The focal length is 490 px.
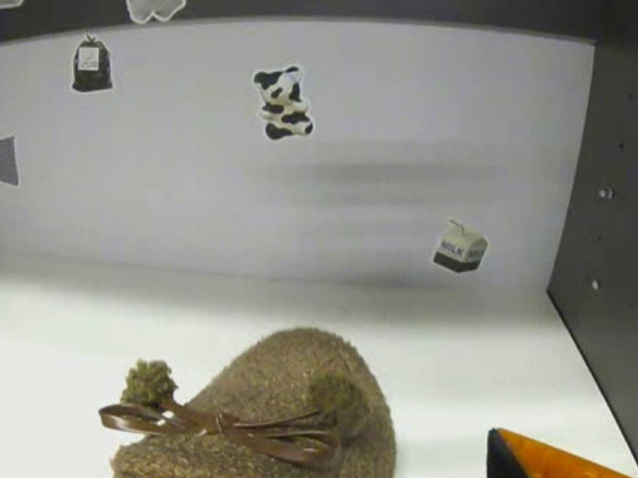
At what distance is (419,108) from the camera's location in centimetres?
29.3

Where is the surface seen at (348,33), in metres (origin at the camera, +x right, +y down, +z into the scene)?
(0.017, -0.146, 0.274)

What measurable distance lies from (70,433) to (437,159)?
0.294 metres

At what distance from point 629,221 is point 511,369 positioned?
12.3 centimetres

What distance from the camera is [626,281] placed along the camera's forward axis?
0.221 metres

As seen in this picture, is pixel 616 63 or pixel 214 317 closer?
pixel 616 63

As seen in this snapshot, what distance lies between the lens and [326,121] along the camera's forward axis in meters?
0.305

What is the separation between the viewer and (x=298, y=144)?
12.41 inches

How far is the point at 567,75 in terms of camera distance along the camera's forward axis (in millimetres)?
267

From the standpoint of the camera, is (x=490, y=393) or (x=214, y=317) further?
(x=214, y=317)

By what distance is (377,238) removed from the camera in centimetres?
34.4

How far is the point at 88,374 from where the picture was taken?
0.838 feet

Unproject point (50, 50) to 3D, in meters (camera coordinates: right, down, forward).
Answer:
(-0.210, -0.158, 0.296)

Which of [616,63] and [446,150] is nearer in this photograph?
[616,63]

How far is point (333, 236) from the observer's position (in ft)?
1.141

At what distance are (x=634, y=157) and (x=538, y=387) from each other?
16.0cm

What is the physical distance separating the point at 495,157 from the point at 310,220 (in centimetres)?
14.0

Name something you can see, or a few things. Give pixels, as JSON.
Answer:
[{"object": "bow", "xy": [289, 433]}]
